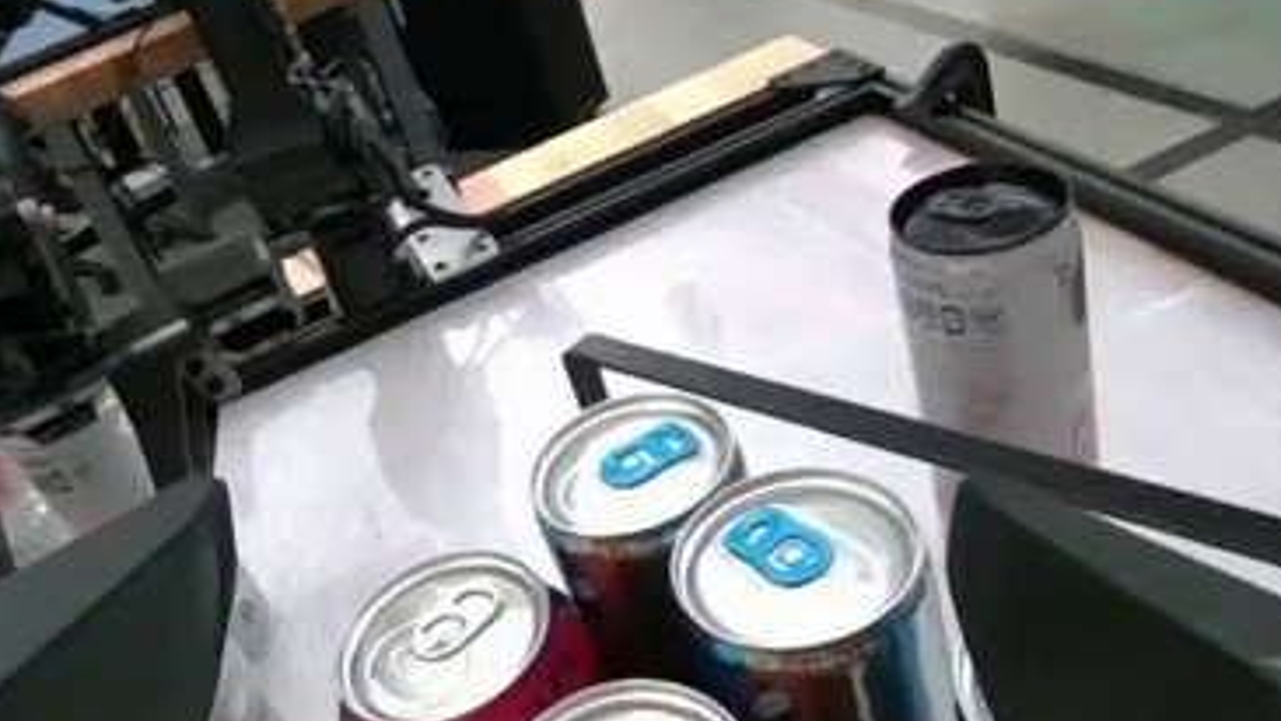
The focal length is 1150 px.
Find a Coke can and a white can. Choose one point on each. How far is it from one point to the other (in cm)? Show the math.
Coke can: pixel (467, 656), depth: about 26.0 cm
White can: pixel (988, 232), depth: about 34.9 cm
Gap in the image plane: about 18.9 cm
Depth gap = 34.9 - 26.0 = 8.9 cm
Straight-line distance = sqrt(gap in the image plane^2 + depth gap^2) = sqrt(18.9^2 + 8.9^2) = 20.9 cm
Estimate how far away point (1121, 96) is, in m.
2.311
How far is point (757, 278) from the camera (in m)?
0.660
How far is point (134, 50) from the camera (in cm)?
174.5
